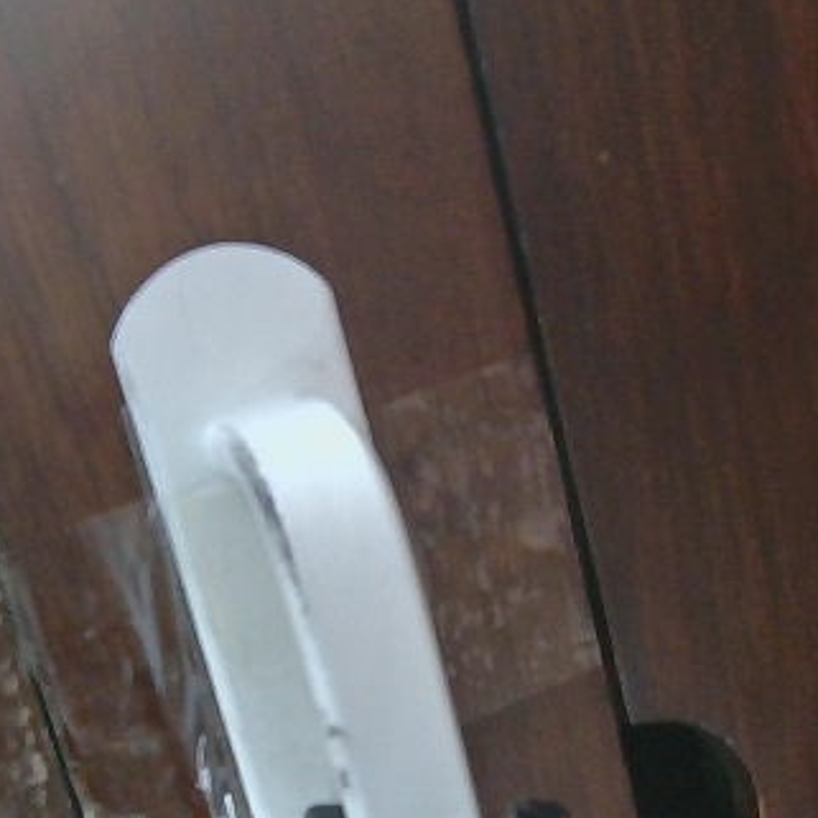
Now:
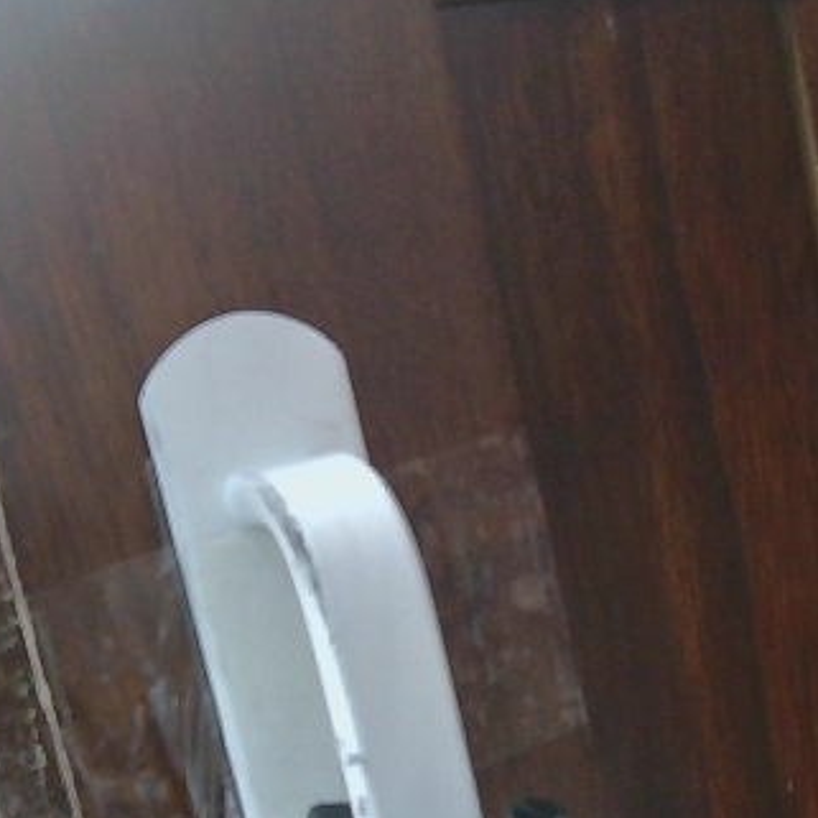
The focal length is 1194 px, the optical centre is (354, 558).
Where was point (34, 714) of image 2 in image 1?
[27, 713]
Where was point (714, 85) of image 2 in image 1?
out of view
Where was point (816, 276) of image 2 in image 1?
out of view
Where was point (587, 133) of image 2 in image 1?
out of view
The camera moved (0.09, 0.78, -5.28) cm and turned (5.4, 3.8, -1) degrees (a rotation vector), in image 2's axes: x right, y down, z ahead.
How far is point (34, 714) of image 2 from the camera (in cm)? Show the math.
Match in image 1: (27, 713)
Lens distortion: small
With the camera's turn undone = (27, 713) rotated by (-5.4, -3.8, 1) degrees = (-70, 827)
Shift in y = 827 - 714 = 113 px
Pixels from centre = 827 - 558 = 269 px
Depth = (focal length * move down - pixels from centre * move ahead) / shift = (1194 * 0.78 - 269 * (-5.28)) / 113 = (931.32 - (-1420.32)) / 113 = 2351.64 / 113 = 20.8 cm
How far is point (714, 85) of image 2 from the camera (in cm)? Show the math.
Match in image 1: out of view, so can't triangulate
Depth ≈ 24.3 cm
